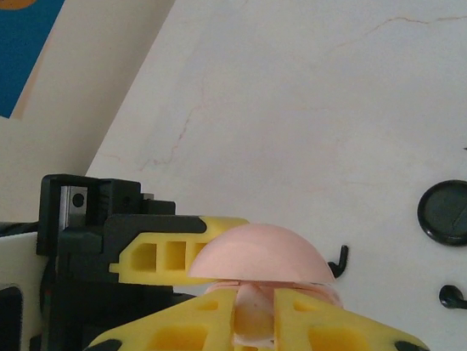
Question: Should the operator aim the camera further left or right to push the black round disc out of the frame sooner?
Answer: Left

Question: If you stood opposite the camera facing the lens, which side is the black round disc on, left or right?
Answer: Left

